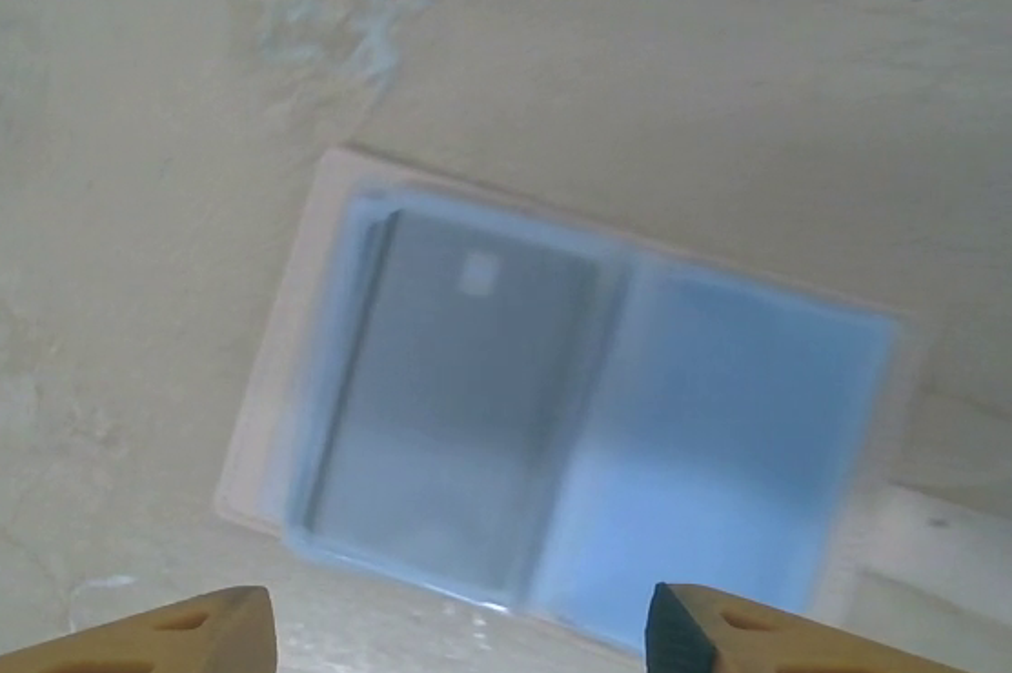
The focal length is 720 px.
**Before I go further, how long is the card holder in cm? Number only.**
16

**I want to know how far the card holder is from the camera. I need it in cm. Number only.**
18

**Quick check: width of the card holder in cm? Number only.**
10

